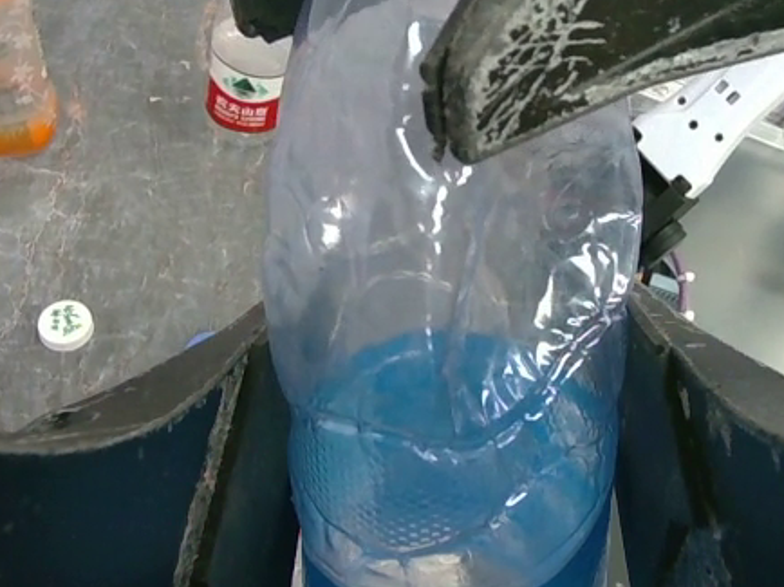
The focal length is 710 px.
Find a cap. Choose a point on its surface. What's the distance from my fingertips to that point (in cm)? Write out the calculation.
Where the fingertips would meet: at (463, 284), depth ≈ 14.9 cm
Cap: at (65, 324), depth ≈ 43.1 cm
Ahead = object depth − fingertip depth = 43.1 − 14.9 = 28.2 cm
Right of the fingertips ≈ -24.8 cm
Down from the fingertips ≈ 6.1 cm
Total distance = √(ahead² + right² + down²) = √(28.2² + (-24.8)² + 6.1²) = 38.0 cm
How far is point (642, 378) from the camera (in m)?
0.107
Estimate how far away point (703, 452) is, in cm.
8.0
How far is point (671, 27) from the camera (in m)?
0.088
